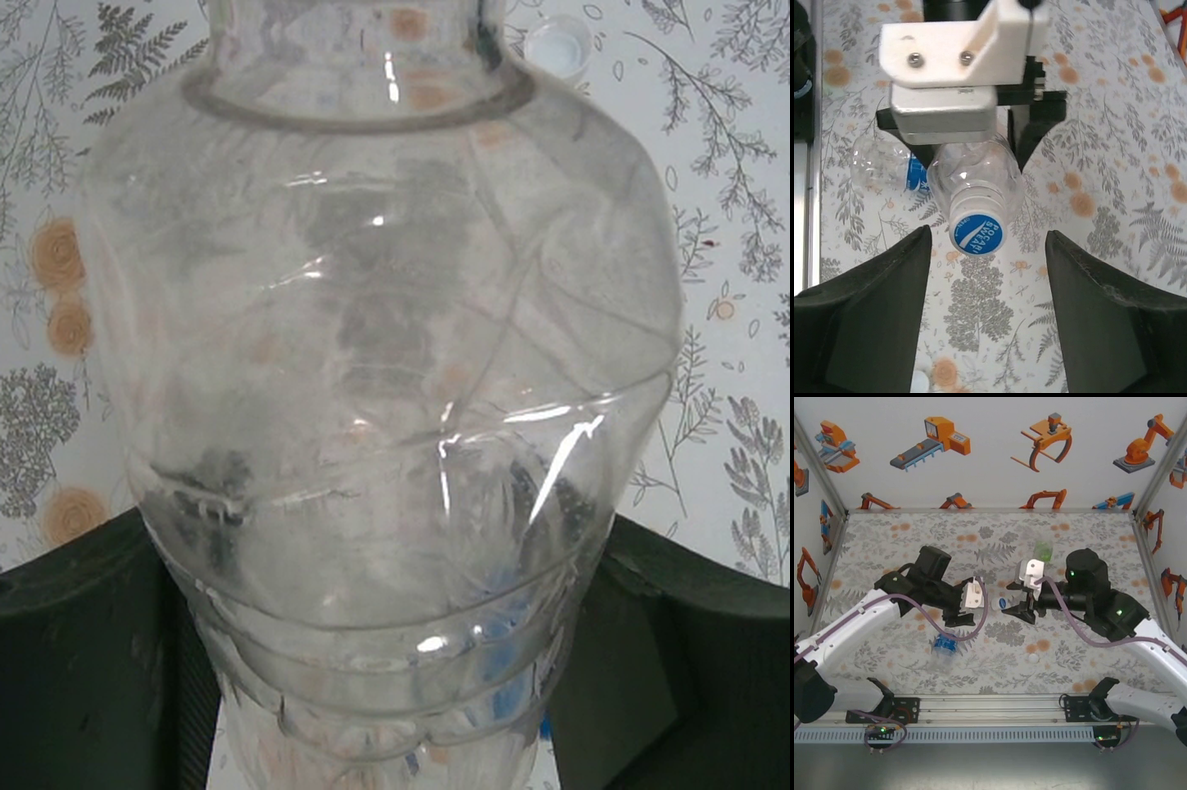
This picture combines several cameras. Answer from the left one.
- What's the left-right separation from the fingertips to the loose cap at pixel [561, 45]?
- Approximately 3.3 inches to the right.
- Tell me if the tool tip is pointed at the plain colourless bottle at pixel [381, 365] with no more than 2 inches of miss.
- No.
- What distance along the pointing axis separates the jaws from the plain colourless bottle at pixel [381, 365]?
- The plain colourless bottle at pixel [381, 365]: 5.3 inches.
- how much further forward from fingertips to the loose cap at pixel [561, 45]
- Approximately 9.4 inches.
